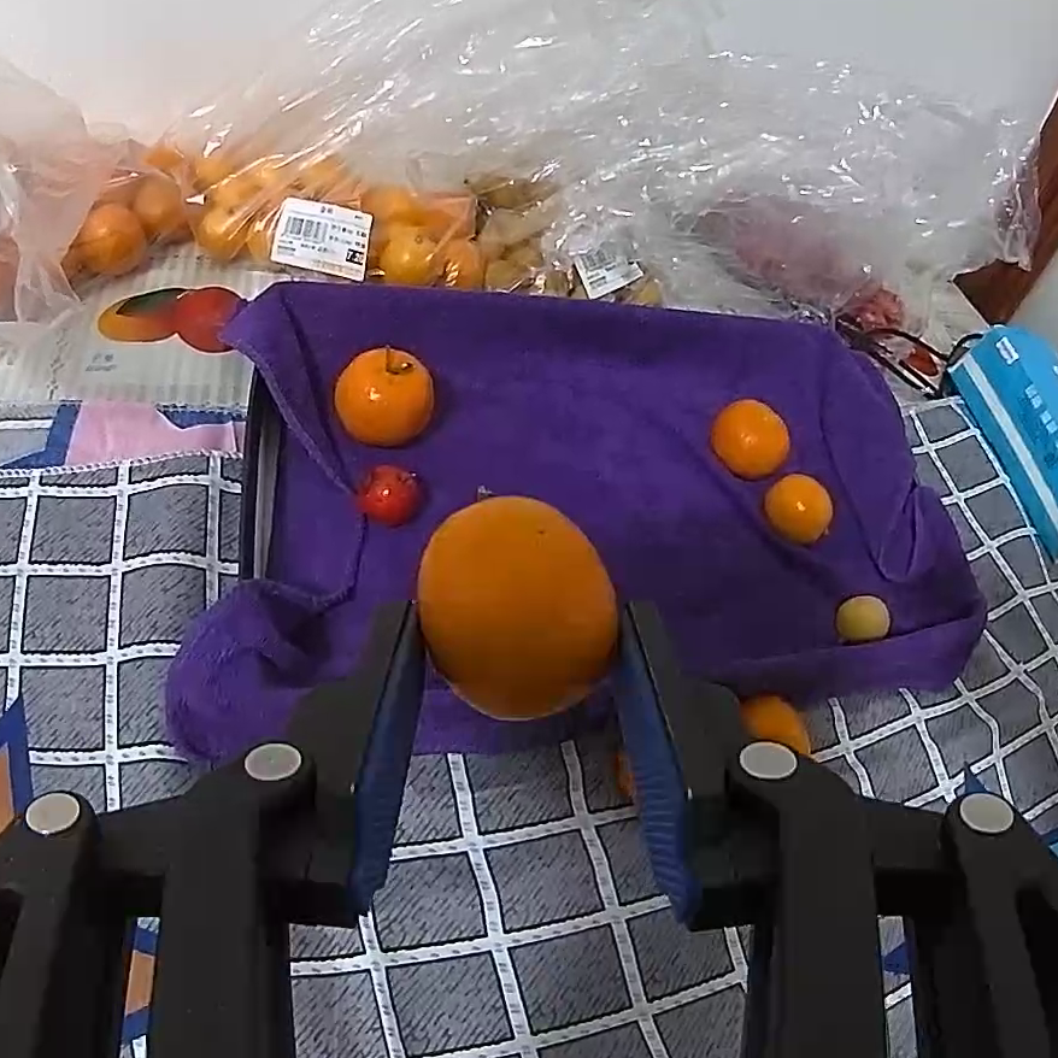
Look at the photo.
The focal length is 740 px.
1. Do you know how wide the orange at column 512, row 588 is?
Probably around 3.0 centimeters.
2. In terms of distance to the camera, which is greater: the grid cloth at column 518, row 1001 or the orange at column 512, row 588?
It's the grid cloth.
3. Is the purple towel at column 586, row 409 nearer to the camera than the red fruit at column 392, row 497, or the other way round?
The red fruit, it seems.
